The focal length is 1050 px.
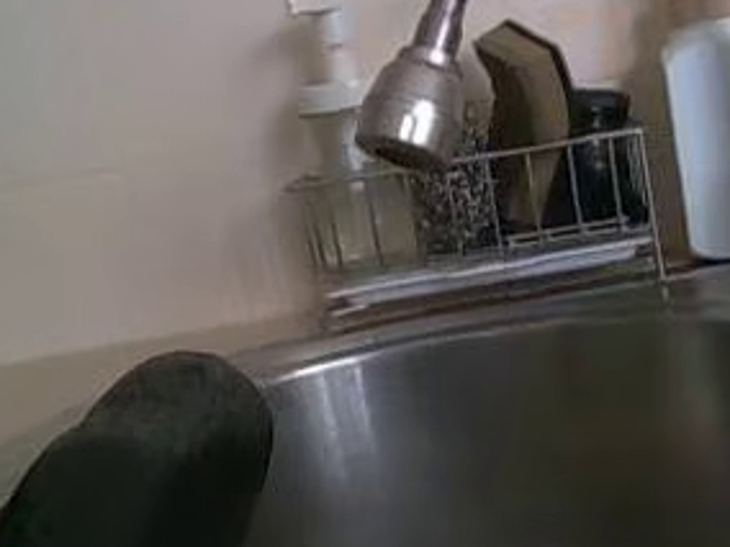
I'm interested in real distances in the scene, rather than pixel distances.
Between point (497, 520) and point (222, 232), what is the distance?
0.247 metres

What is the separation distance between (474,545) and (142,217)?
0.941 ft

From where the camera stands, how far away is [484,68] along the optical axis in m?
0.577

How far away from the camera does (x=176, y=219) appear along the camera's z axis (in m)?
0.661

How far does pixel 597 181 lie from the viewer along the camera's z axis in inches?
22.45

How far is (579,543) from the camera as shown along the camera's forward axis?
543 millimetres

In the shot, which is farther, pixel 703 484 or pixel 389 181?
pixel 389 181

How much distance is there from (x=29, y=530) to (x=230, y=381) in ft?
0.105

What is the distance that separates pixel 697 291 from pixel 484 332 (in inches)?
4.52

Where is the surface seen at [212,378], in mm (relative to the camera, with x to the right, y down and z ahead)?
(-14, 10, 99)

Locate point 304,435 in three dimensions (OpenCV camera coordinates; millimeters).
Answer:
(-30, 84, 546)

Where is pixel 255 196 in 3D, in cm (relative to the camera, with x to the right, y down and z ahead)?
(-6.5, -4.7, 65.3)

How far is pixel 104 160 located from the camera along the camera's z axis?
0.660 metres

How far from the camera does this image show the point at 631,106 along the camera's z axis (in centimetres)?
61.1

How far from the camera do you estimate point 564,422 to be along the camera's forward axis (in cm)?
54.2

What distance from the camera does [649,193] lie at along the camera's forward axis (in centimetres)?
55.9

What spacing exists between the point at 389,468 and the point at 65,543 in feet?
1.615

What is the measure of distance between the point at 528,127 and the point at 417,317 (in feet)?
0.396

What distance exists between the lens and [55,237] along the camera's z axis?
0.673 metres
